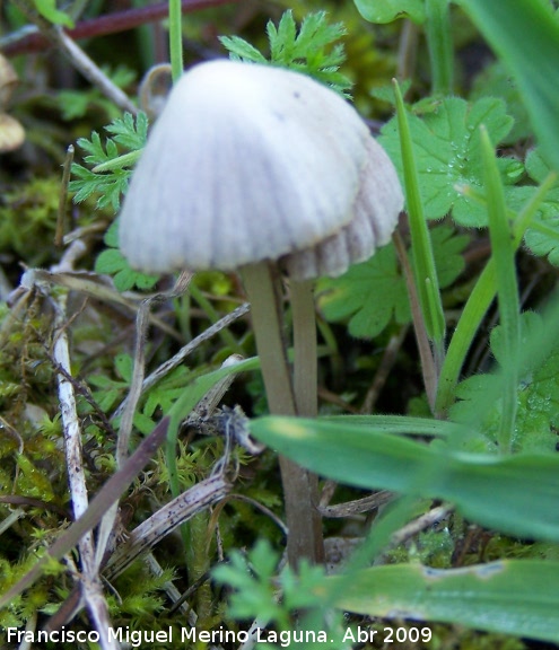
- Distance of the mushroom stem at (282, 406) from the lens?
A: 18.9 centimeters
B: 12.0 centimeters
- B
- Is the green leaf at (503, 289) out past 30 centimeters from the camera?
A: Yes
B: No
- B
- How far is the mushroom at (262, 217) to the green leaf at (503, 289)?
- 2.7 centimeters
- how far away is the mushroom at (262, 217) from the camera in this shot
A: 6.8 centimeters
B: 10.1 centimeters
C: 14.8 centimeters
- B
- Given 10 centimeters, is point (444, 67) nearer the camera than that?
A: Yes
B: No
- B
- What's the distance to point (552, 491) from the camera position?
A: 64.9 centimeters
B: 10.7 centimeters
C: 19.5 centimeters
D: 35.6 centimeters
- B
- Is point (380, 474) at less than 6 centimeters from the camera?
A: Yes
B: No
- B
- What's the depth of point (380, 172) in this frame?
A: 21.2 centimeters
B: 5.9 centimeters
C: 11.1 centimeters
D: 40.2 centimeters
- C
